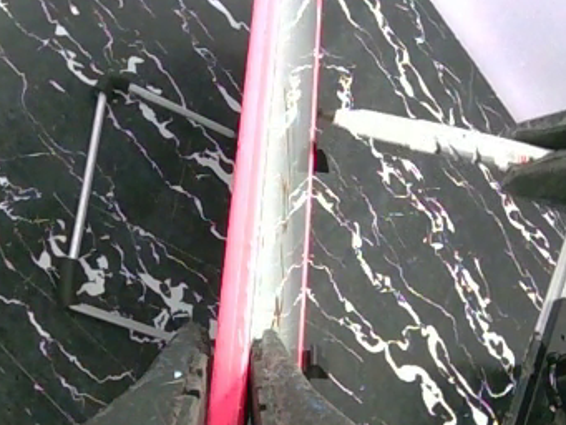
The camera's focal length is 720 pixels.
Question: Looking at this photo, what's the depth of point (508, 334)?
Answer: 638mm.

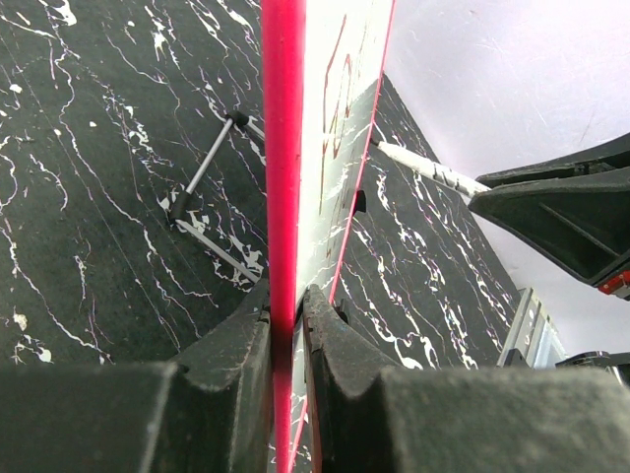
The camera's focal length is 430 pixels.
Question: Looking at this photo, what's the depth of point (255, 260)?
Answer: 343mm.

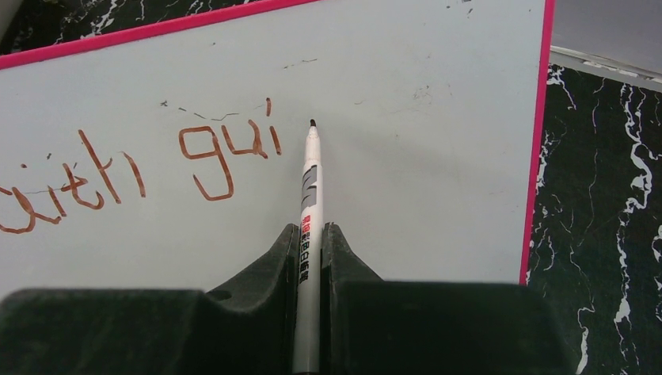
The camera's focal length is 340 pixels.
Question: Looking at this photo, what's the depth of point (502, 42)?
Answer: 206mm.

